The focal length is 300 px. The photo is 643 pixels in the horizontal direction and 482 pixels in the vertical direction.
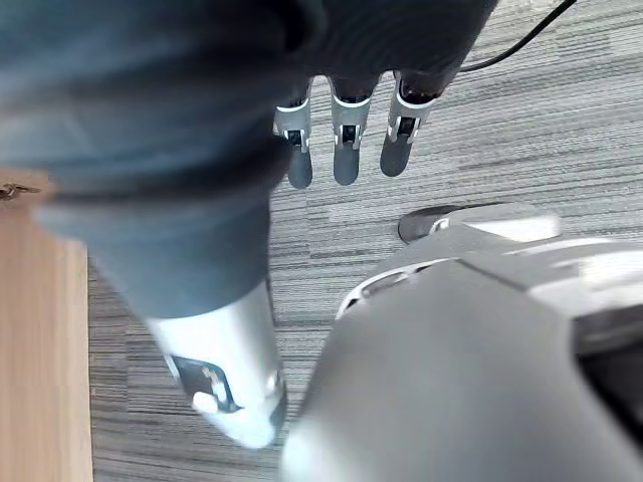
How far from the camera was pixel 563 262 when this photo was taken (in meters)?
0.121

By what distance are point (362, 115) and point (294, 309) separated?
1.796 ft

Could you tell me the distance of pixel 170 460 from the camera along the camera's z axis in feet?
2.456

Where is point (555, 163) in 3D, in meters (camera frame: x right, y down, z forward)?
(0.415, -0.152, 0.519)

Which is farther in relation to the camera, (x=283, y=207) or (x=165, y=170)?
(x=283, y=207)

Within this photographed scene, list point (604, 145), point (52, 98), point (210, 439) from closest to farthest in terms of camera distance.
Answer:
point (52, 98)
point (604, 145)
point (210, 439)

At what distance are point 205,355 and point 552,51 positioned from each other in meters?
0.740

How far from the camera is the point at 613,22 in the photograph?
49.6cm

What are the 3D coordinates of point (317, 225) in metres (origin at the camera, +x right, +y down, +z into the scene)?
(0.014, -0.058, 0.653)

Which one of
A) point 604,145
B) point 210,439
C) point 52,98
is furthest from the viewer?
point 210,439

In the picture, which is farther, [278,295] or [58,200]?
[278,295]

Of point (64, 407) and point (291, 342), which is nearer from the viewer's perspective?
point (291, 342)

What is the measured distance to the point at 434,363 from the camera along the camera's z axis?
94mm

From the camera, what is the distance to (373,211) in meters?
0.617

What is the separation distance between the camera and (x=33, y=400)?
746 mm

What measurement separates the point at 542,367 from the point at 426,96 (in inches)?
4.32

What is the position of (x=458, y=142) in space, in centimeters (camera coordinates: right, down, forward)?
(27.4, -20.5, 56.9)

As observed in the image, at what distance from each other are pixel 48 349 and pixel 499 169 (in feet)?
3.406

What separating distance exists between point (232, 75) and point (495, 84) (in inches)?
26.83

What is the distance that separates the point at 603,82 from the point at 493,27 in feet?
0.686

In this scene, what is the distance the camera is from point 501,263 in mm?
169

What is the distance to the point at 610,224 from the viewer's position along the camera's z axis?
0.492 meters

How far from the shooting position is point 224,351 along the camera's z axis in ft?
0.206
